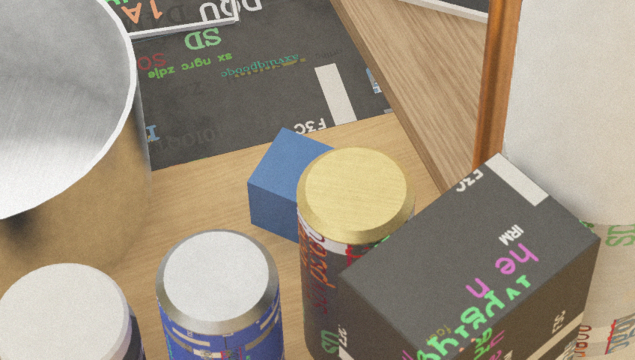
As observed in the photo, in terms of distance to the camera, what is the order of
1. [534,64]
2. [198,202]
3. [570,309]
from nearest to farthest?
[534,64] < [570,309] < [198,202]

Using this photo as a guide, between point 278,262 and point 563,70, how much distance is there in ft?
0.899

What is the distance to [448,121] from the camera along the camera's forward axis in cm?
84.8

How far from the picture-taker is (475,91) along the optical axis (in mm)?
860

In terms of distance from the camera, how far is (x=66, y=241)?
2.509 feet

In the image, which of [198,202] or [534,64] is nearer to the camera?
[534,64]

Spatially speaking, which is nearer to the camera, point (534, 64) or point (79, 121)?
point (534, 64)

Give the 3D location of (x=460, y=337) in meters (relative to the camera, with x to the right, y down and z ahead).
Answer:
(0.055, 0.061, 0.595)

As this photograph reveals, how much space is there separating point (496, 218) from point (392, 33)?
279 millimetres

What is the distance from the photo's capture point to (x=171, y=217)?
83.7cm

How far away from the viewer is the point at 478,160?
74.0 centimetres

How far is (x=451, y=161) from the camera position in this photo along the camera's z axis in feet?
2.732

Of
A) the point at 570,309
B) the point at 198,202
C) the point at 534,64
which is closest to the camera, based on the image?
the point at 534,64

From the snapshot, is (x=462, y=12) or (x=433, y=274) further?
(x=462, y=12)

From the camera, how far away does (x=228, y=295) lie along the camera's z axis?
0.653m

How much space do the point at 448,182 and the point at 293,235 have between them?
8.7 centimetres

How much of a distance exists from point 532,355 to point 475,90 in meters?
0.238

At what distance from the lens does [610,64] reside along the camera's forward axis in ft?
1.884

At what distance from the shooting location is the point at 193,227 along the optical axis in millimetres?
833

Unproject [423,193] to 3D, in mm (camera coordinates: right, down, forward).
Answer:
(58, 8, 842)

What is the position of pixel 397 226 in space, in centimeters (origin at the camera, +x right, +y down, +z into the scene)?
(3.5, 2.1, 67.5)

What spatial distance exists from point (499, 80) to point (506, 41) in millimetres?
27

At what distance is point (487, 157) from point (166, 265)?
0.171 m
